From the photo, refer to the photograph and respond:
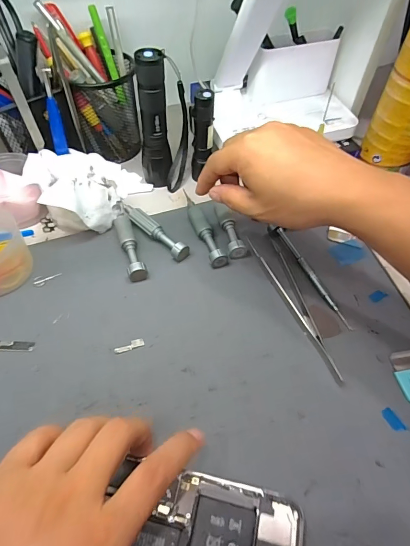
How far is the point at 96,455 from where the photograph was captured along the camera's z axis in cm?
19.1

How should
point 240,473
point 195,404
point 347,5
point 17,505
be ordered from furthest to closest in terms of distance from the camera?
point 347,5 → point 195,404 → point 240,473 → point 17,505

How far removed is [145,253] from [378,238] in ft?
0.66

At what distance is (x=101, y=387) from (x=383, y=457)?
0.20 meters

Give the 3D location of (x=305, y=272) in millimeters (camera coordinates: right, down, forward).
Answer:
(93, 0, 335)

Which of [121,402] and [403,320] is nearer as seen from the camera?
[121,402]

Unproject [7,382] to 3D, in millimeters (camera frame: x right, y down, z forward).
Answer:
(-145, 80, 267)

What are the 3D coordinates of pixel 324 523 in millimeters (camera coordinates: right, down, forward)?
(73, 154, 223)

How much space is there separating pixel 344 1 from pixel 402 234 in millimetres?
346

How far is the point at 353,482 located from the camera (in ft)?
0.78

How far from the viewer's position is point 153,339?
0.970 feet

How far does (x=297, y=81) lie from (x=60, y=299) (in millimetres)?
366

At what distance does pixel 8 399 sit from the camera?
25.9 cm

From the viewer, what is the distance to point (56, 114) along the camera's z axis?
1.134ft

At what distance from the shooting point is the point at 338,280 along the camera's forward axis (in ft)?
1.11

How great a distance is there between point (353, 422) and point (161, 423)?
0.14 m

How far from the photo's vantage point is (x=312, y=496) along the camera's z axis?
0.23m

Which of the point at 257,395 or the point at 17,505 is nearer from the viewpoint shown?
the point at 17,505

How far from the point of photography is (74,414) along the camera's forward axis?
0.25 metres

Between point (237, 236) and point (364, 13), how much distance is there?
28.1 centimetres

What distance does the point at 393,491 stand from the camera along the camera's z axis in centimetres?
23.6

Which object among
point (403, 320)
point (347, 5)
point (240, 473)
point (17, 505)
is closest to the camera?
point (17, 505)
